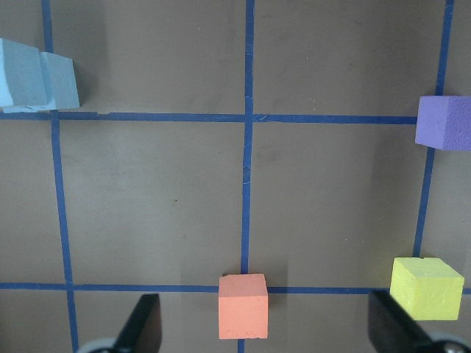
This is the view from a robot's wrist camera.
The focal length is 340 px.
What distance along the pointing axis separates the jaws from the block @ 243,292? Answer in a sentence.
Along the tool axis, the block @ 243,292 sits beyond the tool tip by 24.9 centimeters.
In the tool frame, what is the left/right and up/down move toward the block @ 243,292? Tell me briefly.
Move 0.7 centimeters to the left and 11.0 centimeters down.
